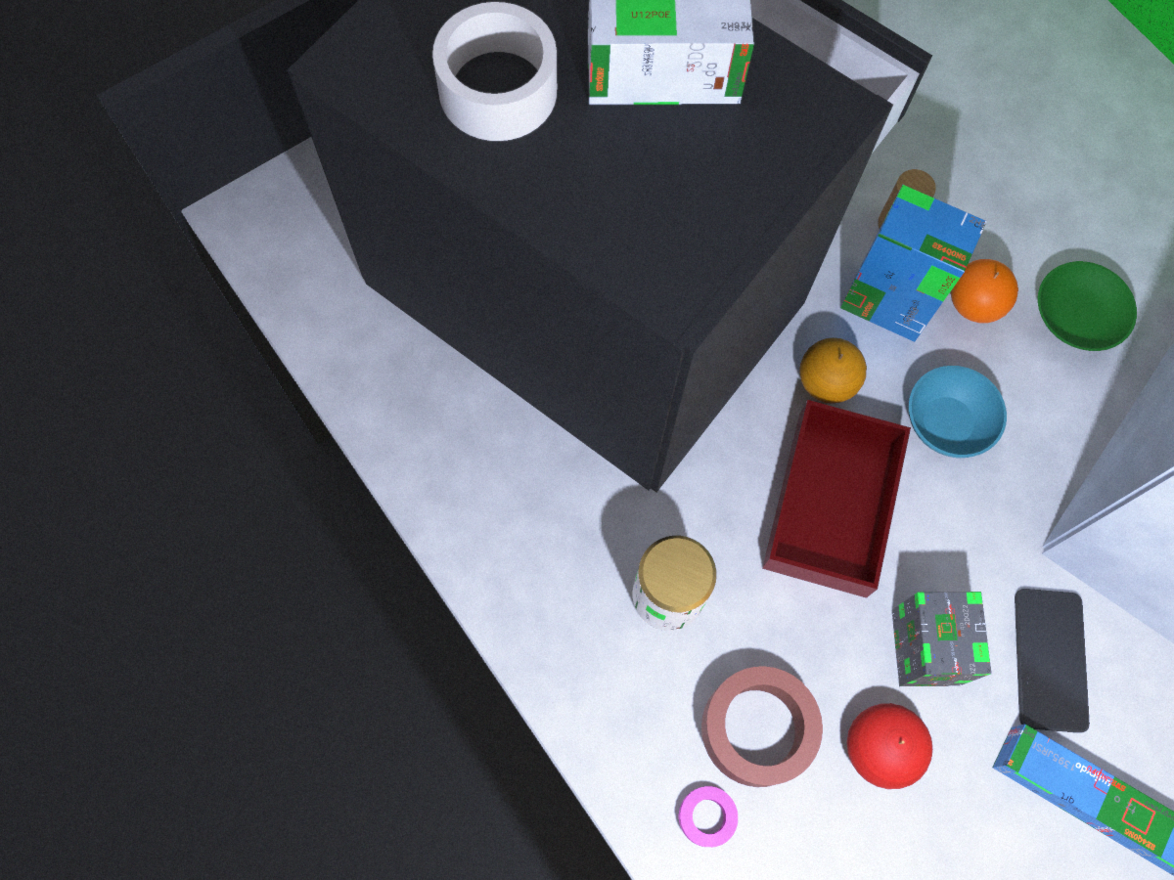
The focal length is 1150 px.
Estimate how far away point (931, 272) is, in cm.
114.9
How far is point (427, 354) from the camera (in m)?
1.267
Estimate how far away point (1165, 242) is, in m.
1.330
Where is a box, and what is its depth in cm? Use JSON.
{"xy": [668, 51], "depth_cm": 87.7}
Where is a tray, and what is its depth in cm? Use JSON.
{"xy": [837, 499], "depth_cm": 121.8}
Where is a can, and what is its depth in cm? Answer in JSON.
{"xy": [673, 582], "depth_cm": 107.7}
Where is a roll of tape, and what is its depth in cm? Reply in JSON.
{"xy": [727, 813], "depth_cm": 109.7}
